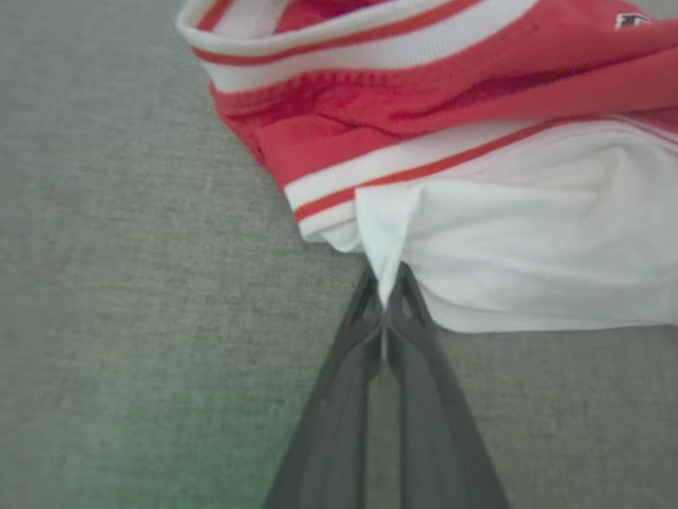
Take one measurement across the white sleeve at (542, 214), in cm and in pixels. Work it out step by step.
Real size: about 6.1 cm
Opposite edges: (541, 140), (546, 330)
Size in the image = sqrt((546 - 541)^2 + (330 - 140)^2) = 190 px
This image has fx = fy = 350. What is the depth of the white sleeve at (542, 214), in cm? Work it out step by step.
Depth = focal length * real size / size in the image = 350 * 6.1 / 190 = 11.2 cm
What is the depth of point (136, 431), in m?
0.09
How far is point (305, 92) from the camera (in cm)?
10.5
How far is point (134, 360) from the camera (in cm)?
9.0
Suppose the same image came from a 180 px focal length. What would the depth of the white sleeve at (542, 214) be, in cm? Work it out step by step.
Depth = focal length * real size / size in the image = 180 * 6.1 / 190 = 5.8 cm
